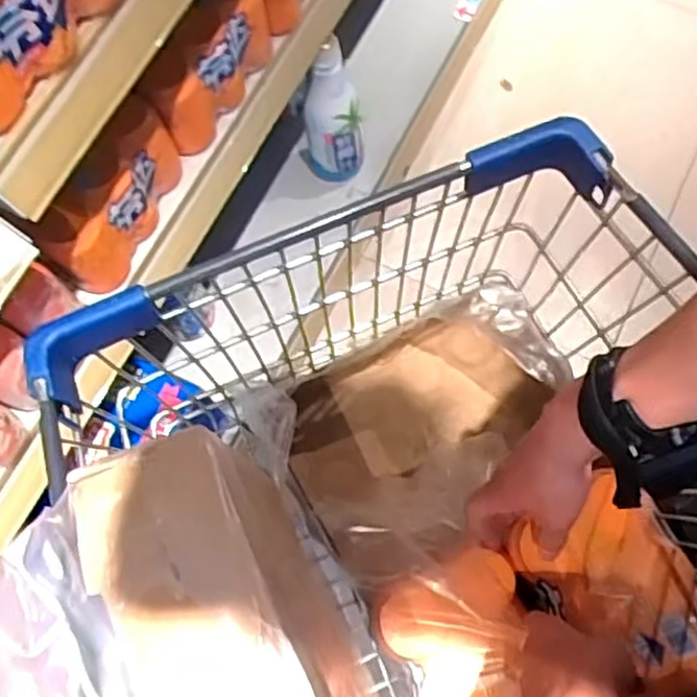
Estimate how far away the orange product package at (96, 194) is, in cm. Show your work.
Edges: (166, 128), (60, 271)
Actual size ~ 18.8 cm
Apparent size = sqrt((166 - 60)**2 + (271 - 128)**2) = 178 px
Focal length ~ 730 px
Depth = focal length * actual size / apparent size = 730 * 18.8 / 178 = 77.1 cm
